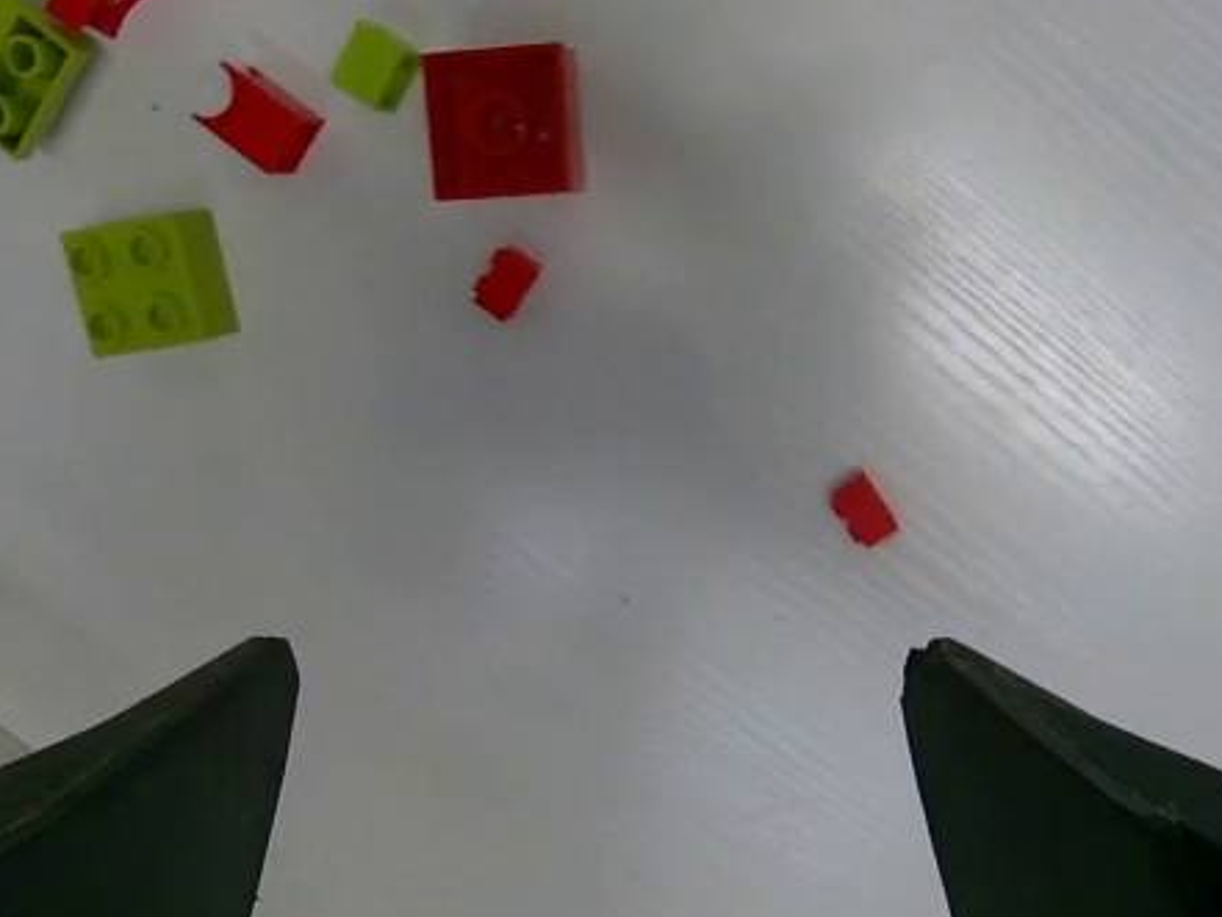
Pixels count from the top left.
The yellow-green brick at (148, 278) should sit in the middle of the final image. Trimming is not allowed, only adding canvas: which side, right or left?
left
Scanning the photo from top to bottom, do you reach the small red lego at (505, 139) before the yellow-green brick at (148, 278)?
yes
Suppose the small red lego at (505, 139) stays put and the yellow-green brick at (148, 278) is blown toward it. Would the yellow-green brick at (148, 278) drift to the right in the photo?
yes
